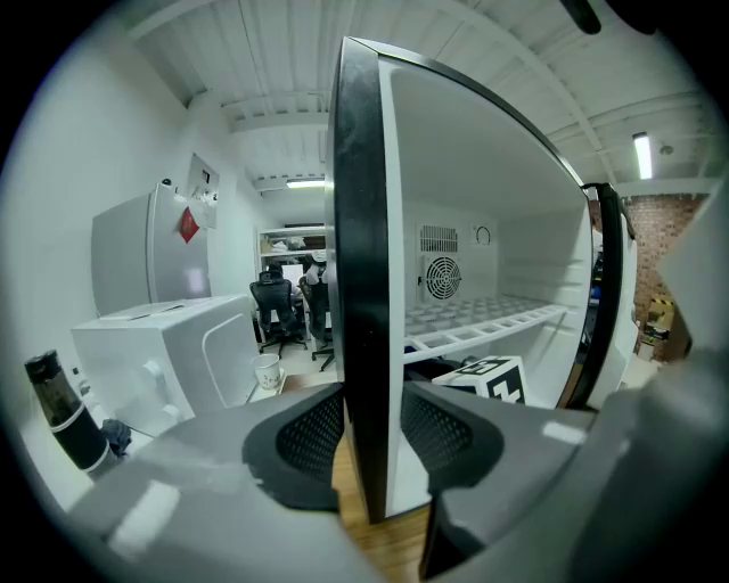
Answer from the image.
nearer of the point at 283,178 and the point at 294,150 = point at 294,150
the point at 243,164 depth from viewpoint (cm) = 197
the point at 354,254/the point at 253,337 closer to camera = point at 354,254
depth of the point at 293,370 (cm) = 191
